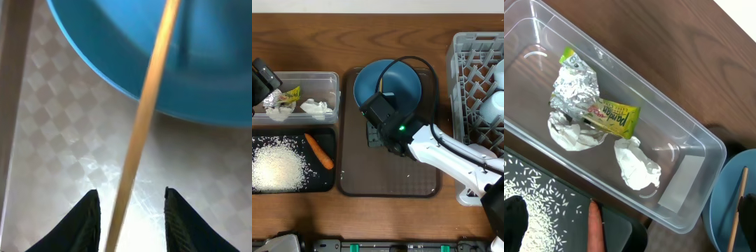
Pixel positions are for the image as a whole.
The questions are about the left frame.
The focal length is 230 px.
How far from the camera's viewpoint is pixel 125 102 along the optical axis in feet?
0.528

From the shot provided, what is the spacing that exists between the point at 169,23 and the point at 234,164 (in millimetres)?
99

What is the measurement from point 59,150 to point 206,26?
0.135m

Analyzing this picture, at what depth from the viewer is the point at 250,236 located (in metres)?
0.147

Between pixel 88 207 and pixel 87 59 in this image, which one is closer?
pixel 88 207

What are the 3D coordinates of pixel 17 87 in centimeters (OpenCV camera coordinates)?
(-8.4, -3.0, 17.6)

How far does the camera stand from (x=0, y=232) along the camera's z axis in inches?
7.38

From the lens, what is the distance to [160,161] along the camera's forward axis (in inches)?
6.20

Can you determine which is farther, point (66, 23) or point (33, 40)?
point (33, 40)

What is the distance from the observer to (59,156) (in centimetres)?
17.4

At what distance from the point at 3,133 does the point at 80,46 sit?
105 mm

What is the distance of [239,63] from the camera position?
140 millimetres

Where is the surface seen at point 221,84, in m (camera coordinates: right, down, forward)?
(0.059, -0.026, 0.140)

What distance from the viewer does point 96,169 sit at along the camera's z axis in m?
0.168

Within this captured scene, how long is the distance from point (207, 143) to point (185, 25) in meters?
0.079

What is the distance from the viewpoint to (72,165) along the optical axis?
0.171 m

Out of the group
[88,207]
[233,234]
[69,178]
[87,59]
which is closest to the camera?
[88,207]
